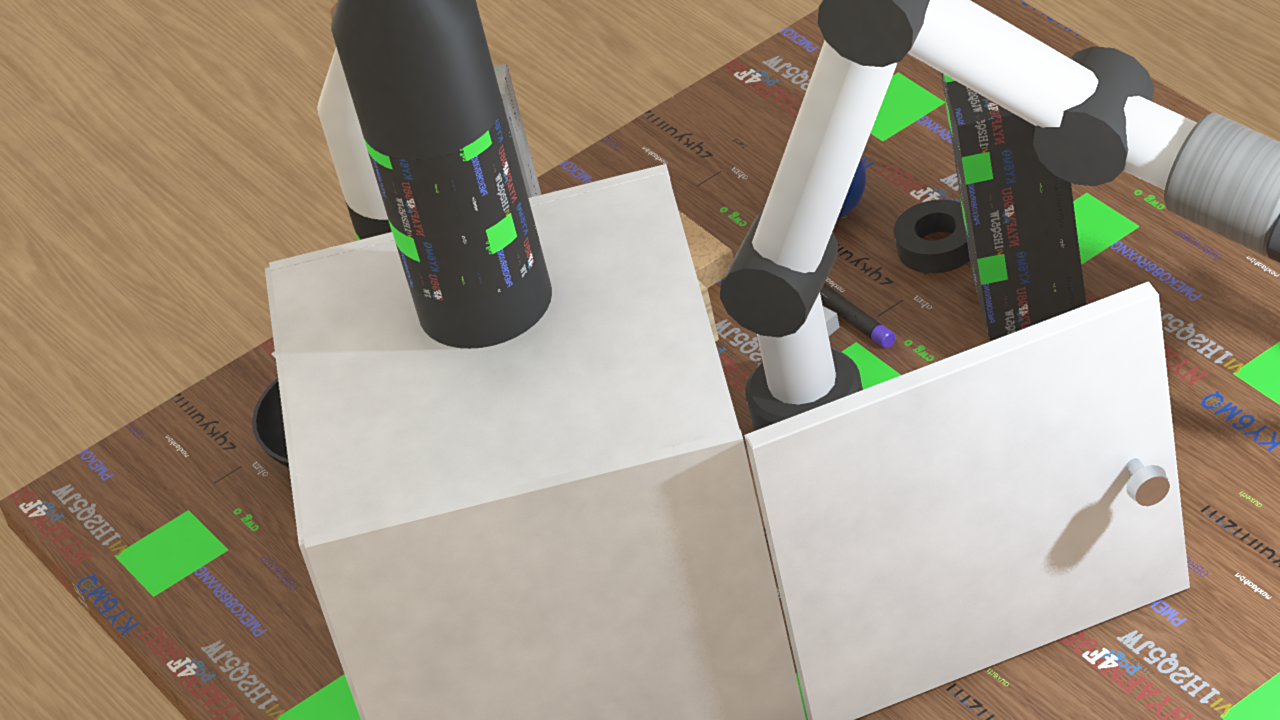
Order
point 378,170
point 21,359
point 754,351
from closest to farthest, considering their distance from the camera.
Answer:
point 378,170 < point 754,351 < point 21,359

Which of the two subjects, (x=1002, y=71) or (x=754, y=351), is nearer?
(x=1002, y=71)

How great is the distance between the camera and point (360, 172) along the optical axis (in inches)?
94.60

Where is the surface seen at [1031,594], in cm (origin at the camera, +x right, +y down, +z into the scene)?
(25.3, 15.1, 218.3)

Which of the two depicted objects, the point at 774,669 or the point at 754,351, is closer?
the point at 774,669

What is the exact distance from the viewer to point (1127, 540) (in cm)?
218.3

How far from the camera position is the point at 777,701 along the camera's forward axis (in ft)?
7.161

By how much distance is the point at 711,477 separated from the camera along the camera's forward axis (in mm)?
2047

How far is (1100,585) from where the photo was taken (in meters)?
2.200

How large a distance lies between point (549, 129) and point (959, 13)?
1741mm

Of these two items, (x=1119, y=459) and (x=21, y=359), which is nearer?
(x=1119, y=459)

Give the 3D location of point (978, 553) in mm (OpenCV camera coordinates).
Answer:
(215, 123, 2144)

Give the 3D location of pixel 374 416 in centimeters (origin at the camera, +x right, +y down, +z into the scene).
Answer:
(-16.5, 3.5, 210.7)

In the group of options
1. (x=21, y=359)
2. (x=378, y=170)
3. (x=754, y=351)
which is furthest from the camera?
(x=21, y=359)

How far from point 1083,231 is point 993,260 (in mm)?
147

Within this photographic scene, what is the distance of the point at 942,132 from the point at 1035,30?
14.0 cm

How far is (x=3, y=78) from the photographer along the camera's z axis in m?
4.118

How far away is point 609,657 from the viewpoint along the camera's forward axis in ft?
6.994

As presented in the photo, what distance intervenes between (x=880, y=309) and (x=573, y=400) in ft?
1.537

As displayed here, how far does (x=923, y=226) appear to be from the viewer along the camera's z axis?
254.0 cm

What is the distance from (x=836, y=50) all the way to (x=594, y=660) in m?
0.413

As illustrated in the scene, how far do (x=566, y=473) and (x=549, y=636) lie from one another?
129 mm

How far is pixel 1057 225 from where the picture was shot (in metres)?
2.381
